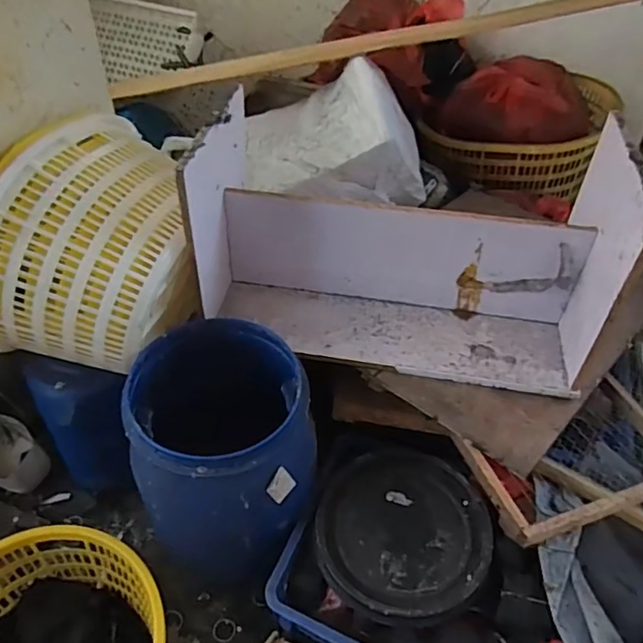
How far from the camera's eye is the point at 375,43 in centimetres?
168.6

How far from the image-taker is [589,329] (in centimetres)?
110.6

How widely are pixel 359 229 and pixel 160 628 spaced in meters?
0.877

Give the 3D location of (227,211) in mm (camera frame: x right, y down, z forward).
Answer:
(-208, -239, 1258)

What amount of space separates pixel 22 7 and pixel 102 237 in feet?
1.478

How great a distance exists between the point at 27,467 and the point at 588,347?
1353mm

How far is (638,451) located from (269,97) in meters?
1.780

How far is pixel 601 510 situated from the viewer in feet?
3.332

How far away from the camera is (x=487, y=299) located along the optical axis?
4.276ft

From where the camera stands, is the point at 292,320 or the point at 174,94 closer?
the point at 292,320

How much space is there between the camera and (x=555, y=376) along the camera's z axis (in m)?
1.197

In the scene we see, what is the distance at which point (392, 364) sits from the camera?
1.216 metres

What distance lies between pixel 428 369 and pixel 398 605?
459 mm

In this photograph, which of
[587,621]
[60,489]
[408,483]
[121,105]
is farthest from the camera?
[121,105]

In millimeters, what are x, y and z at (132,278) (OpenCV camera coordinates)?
(-347, -78, 1036)

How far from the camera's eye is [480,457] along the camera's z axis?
1.081 metres

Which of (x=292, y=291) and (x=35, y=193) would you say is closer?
(x=35, y=193)

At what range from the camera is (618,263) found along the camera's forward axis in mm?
1025

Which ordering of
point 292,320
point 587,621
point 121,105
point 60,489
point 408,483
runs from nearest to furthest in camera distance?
point 587,621 → point 408,483 → point 292,320 → point 60,489 → point 121,105

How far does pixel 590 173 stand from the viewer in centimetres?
122.1

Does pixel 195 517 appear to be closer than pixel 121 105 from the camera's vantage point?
Yes

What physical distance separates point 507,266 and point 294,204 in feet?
1.547

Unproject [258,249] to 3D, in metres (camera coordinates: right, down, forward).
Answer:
(-0.145, -0.164, 1.318)
